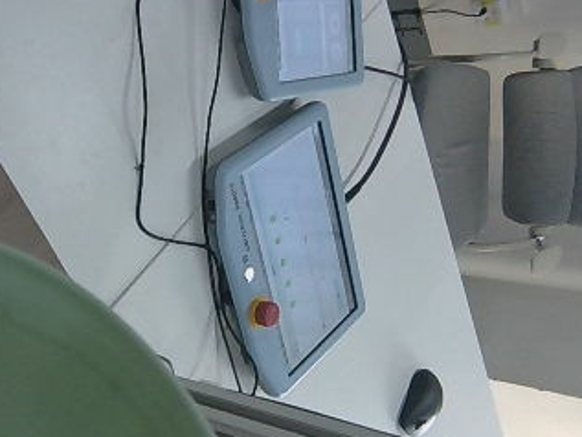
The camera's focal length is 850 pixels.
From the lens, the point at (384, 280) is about 1.25 m away.
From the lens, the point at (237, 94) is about 0.94 m away.
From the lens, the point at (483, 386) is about 1.61 m away.
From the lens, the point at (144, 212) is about 0.83 m away.
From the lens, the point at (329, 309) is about 1.07 m away.
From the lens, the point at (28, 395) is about 0.20 m away.
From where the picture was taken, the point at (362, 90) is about 1.15 m away.
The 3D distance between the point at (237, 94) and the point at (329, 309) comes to 0.30 m.
